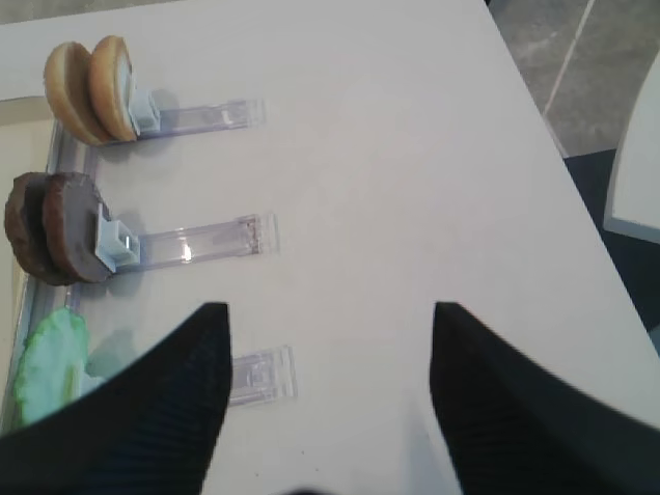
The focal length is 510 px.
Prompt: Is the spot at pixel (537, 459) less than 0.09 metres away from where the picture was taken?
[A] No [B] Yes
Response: [B]

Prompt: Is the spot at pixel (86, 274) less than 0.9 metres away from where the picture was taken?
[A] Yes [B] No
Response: [A]

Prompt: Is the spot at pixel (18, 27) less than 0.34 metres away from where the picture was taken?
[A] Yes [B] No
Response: [B]

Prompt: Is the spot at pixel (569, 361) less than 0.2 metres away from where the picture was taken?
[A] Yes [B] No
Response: [B]

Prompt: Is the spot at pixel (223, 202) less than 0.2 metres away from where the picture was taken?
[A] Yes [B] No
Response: [B]

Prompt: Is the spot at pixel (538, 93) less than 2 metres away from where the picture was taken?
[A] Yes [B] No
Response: [A]

